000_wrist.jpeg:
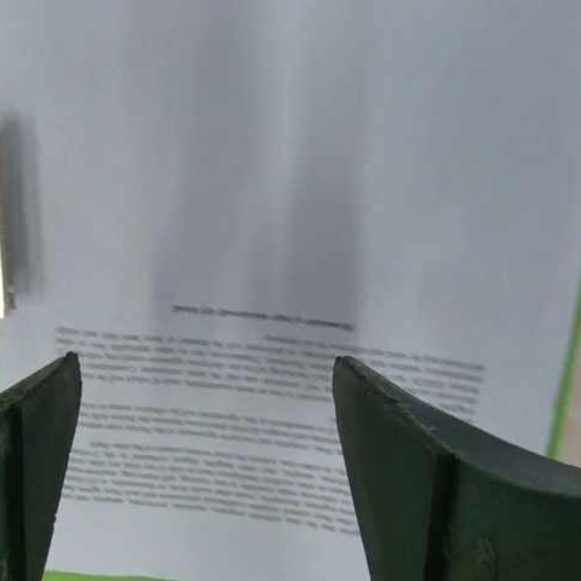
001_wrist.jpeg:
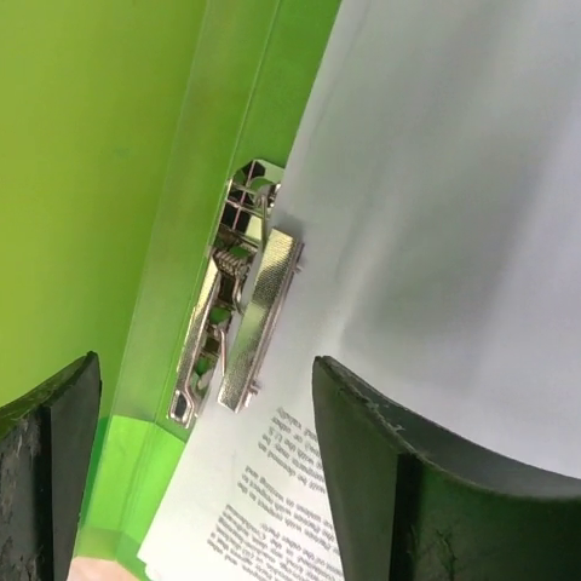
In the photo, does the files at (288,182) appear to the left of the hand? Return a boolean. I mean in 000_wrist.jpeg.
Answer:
False
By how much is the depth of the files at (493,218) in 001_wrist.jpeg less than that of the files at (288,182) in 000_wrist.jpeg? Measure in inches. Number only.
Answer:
2
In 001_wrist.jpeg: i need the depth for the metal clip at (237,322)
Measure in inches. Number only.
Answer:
7
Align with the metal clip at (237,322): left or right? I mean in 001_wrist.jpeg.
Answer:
right
